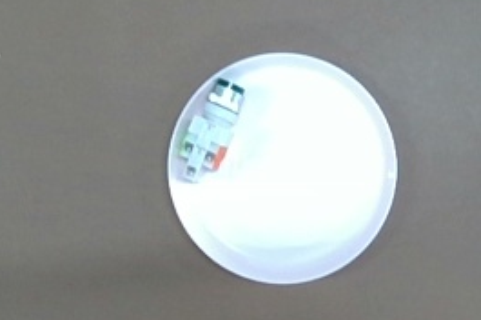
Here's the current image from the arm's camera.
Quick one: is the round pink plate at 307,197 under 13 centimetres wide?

no

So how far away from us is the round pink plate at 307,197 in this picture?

58.5 centimetres.

